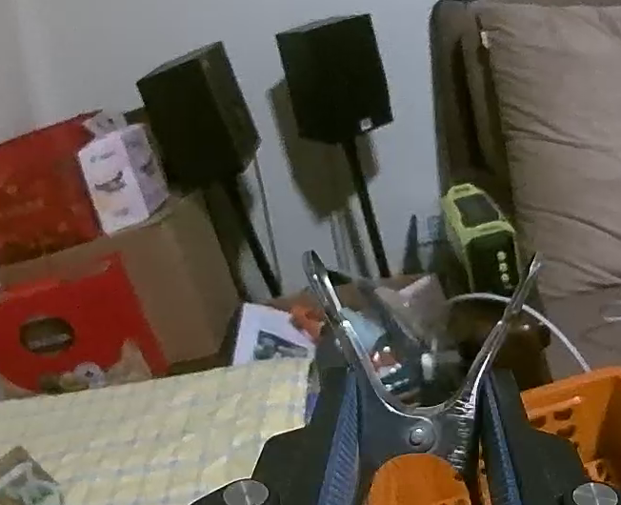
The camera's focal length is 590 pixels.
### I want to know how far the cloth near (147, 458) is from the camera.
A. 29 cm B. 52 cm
B. 52 cm

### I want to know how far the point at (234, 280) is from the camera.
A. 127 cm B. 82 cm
A. 127 cm

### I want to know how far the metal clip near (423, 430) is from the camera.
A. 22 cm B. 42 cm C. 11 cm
C. 11 cm

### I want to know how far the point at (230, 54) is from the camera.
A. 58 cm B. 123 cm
B. 123 cm

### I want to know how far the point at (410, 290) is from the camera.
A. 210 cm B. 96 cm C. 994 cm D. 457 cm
B. 96 cm

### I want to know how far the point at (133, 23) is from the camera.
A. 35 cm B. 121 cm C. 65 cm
B. 121 cm

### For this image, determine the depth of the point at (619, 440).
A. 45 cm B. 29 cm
A. 45 cm

